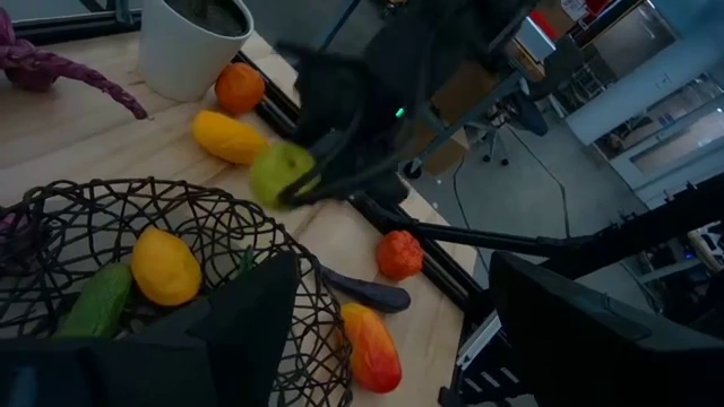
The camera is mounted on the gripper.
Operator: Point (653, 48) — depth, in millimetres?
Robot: It's roughly 4801 millimetres from the lens.
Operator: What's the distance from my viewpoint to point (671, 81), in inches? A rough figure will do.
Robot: Depth: 190 inches.
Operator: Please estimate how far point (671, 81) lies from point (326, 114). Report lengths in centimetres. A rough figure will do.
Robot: Approximately 632 centimetres.
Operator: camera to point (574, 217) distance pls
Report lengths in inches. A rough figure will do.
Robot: Approximately 170 inches.
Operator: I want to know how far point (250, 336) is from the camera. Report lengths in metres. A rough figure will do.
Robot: Approximately 0.07 metres.
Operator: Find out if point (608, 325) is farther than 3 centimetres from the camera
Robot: yep
